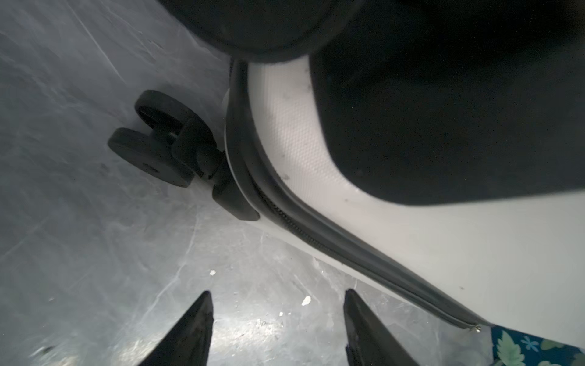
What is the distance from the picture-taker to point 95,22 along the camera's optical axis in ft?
0.551

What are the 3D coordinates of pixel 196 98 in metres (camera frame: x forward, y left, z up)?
(0.202, 0.086, 0.080)

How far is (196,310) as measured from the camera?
0.080 m

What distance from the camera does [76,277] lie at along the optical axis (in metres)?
0.145

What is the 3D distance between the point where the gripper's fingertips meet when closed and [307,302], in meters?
0.169

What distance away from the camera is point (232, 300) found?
0.197 meters

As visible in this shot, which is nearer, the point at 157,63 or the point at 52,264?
the point at 52,264

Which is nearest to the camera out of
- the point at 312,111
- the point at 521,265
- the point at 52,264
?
the point at 312,111

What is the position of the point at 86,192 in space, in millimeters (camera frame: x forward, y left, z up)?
(153, 148, -5)

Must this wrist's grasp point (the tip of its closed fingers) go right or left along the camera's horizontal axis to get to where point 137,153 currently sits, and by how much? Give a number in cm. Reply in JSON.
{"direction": "left", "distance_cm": 9.4}

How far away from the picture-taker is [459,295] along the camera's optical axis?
0.120m

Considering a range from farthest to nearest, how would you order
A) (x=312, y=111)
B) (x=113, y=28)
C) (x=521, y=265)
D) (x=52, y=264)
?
(x=113, y=28), (x=52, y=264), (x=521, y=265), (x=312, y=111)

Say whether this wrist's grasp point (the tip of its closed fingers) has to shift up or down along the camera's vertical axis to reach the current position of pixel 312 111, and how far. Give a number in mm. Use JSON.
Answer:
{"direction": "up", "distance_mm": 73}

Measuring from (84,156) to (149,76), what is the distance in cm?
8.2

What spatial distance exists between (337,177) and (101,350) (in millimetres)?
203

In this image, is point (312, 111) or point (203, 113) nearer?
point (312, 111)

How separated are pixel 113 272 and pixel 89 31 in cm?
18.1

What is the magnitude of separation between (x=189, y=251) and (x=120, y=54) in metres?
0.169

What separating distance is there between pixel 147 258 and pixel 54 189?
7.7 cm

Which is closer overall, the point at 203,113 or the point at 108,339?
the point at 108,339

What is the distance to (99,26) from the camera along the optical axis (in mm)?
169

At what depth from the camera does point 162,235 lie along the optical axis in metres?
0.174

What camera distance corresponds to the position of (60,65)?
154 mm

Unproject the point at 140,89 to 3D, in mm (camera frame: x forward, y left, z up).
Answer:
(179, 125, 78)

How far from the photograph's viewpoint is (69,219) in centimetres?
14.7

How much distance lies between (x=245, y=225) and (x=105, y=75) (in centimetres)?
16.9

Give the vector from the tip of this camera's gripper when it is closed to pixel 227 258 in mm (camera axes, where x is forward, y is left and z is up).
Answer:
(105, 54, -16)
